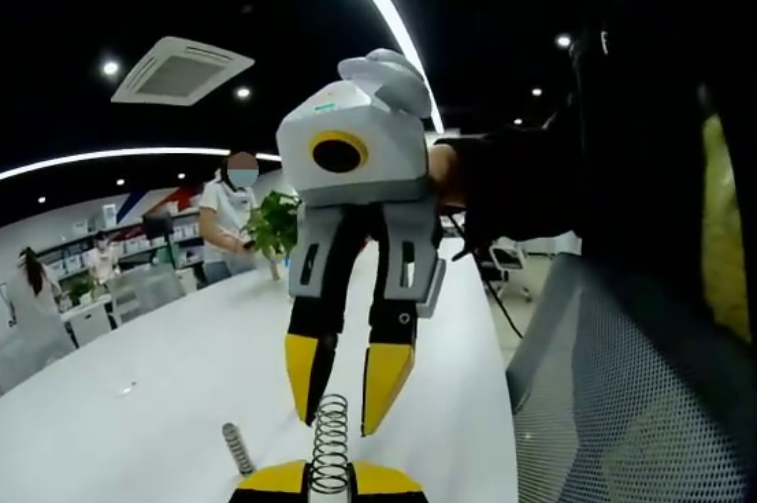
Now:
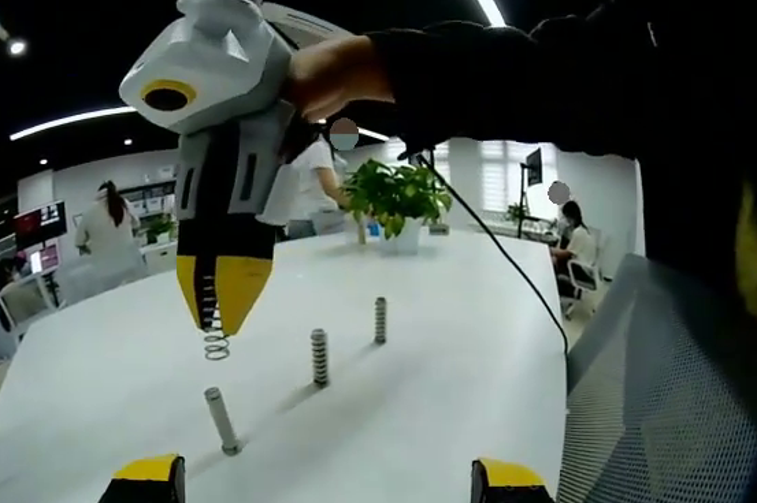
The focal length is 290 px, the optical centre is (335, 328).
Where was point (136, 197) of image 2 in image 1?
[54, 258]
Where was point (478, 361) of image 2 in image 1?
[411, 405]
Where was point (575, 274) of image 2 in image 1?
[498, 258]
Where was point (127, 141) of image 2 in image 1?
[41, 199]
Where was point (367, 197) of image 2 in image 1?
[273, 232]
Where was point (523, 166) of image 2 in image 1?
hidden
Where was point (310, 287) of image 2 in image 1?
[226, 345]
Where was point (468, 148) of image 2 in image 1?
hidden
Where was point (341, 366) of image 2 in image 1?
[267, 445]
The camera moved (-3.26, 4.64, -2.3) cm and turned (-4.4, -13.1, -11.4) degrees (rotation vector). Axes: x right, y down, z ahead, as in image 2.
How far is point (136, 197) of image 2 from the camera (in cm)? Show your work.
In image 1: (54, 258)
Lens distortion: too large to triangulate
Depth ≈ 379.3 cm
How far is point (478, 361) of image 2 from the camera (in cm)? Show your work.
In image 1: (411, 405)
Lens distortion: too large to triangulate
Depth ≈ 31.1 cm
